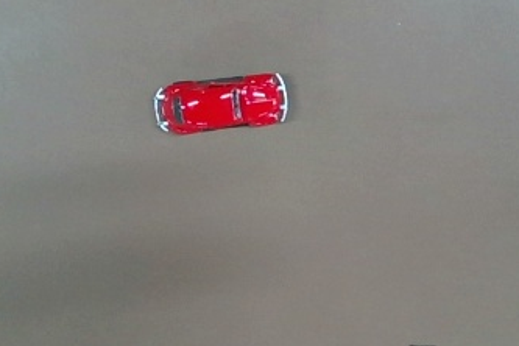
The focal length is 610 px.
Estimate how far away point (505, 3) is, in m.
0.52
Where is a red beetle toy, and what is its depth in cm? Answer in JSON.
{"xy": [218, 105], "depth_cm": 52.2}
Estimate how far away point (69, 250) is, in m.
0.57
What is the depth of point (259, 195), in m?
0.56
